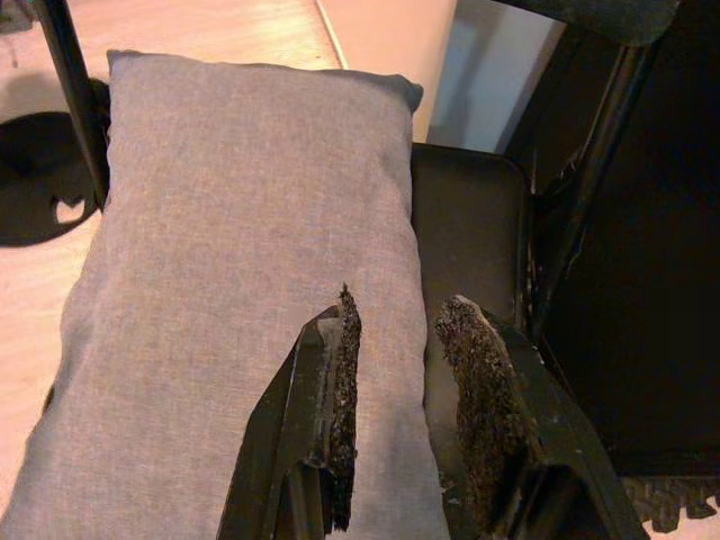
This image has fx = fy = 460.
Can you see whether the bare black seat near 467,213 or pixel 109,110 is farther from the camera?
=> The bare black seat near 467,213
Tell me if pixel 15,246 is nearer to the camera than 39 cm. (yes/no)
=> No
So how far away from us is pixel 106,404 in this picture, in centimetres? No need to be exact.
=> 25 cm
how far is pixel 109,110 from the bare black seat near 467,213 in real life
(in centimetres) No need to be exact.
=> 34 cm
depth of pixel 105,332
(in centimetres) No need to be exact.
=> 26 cm
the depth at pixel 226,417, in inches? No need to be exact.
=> 10 in
